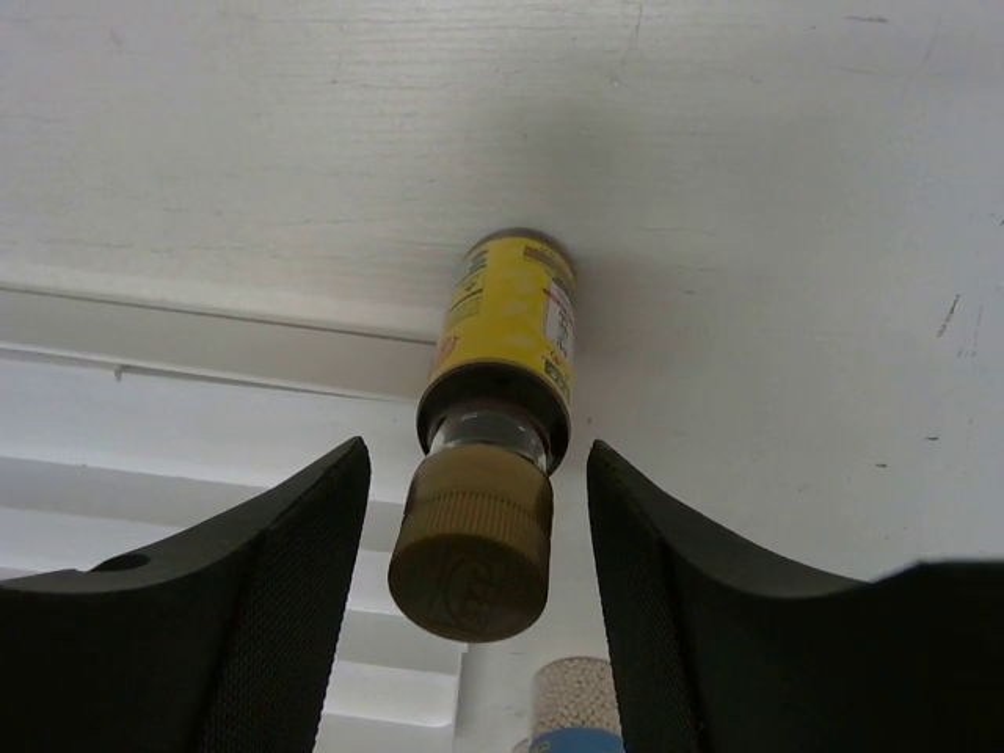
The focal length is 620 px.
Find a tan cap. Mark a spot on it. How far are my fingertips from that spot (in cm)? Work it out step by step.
Where the fingertips would meet: at (476, 454), depth ≈ 14.9 cm
Tan cap: at (472, 552), depth ≈ 10.1 cm
Forward = object depth − fingertip depth = 10.1 − 14.9 = -4.8 cm
Right of the fingertips ≈ 0.1 cm
Down from the fingertips ≈ 1.1 cm
Straight-line distance = √(forward² + right² + down²) = √((-4.8)² + 0.1² + 1.1²) = 4.9 cm
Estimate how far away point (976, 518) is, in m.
0.270
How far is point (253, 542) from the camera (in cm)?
8.6
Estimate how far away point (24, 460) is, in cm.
28.9
